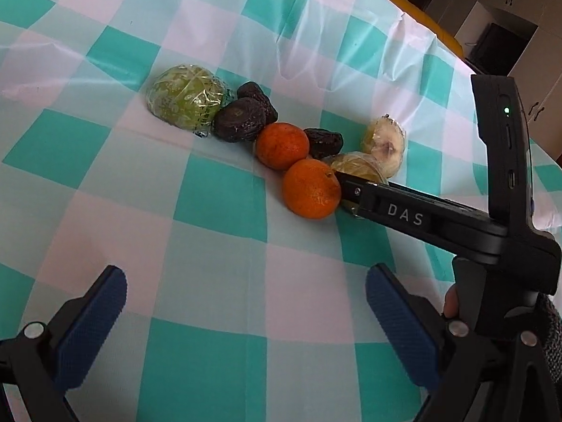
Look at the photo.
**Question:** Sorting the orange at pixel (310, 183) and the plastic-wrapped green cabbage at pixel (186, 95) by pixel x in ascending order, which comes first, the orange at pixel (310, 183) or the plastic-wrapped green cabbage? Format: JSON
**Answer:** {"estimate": "the plastic-wrapped green cabbage"}

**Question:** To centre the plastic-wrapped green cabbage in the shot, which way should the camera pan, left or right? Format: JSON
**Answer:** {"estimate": "left"}

